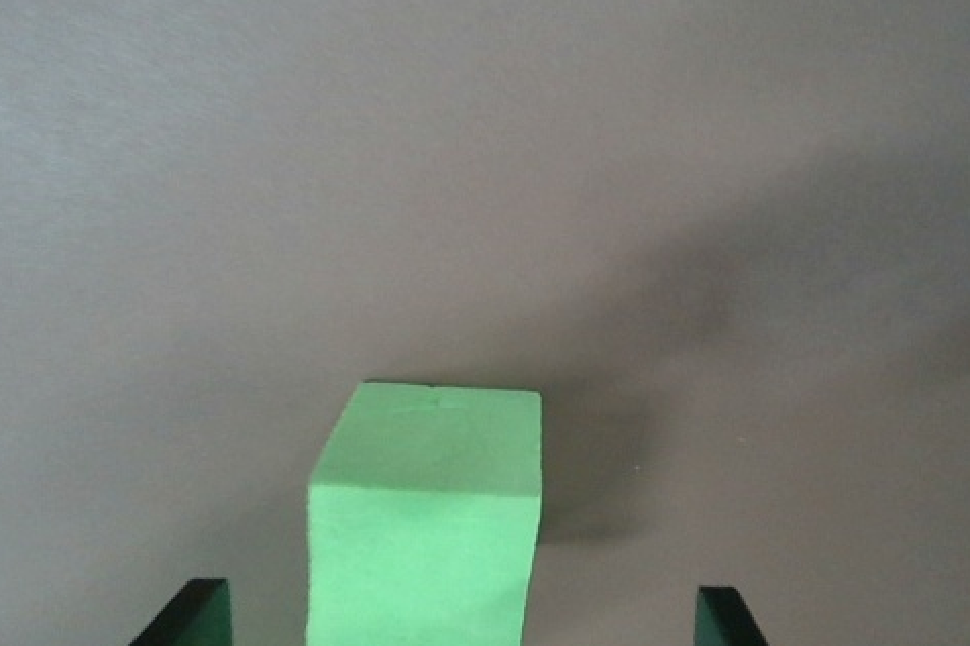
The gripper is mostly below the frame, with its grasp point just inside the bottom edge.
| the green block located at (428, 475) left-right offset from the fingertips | left: 11 mm |
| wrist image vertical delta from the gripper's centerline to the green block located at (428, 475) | up: 21 mm |
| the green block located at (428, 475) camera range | 200 mm |
